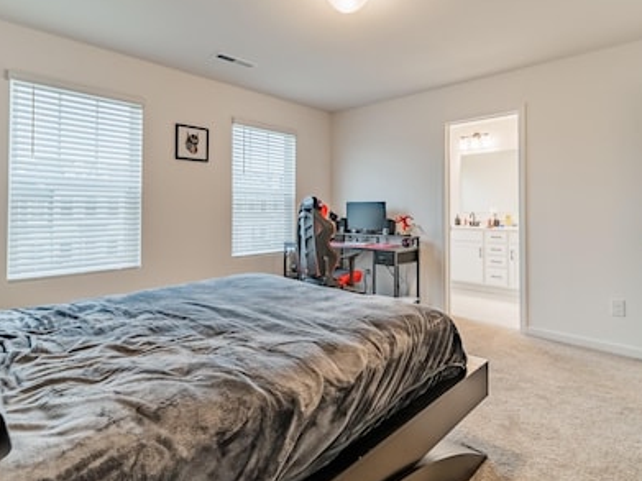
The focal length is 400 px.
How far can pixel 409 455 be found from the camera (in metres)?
1.49

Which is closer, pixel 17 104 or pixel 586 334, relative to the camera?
pixel 17 104

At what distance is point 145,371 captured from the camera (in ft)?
3.90

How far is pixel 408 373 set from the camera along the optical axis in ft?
5.23

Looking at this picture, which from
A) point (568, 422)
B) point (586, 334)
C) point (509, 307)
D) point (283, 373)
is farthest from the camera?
point (509, 307)

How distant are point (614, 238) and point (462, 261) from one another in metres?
2.86

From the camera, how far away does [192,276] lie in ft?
12.9

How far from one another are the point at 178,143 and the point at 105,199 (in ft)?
2.71

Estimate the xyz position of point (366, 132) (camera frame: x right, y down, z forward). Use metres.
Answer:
(0.57, -1.37, 4.87)

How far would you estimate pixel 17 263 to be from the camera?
2.90m

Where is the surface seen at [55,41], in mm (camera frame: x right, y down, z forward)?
(-2022, -1520, 2919)

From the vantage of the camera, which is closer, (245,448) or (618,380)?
(245,448)

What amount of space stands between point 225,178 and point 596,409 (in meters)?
3.53

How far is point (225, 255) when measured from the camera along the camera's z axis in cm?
421

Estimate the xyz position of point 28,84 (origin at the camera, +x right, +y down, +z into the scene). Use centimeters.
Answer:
(-215, -116, 285)

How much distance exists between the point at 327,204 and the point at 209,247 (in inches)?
71.8

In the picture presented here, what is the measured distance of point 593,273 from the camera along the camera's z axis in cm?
333

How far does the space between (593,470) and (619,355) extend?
176cm

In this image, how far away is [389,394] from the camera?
1.49 metres

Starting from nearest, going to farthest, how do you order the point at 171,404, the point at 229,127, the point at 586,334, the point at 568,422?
1. the point at 171,404
2. the point at 568,422
3. the point at 586,334
4. the point at 229,127

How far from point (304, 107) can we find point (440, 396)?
4.04 meters

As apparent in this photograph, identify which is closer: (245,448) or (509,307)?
(245,448)

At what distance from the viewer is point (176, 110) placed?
12.1 feet
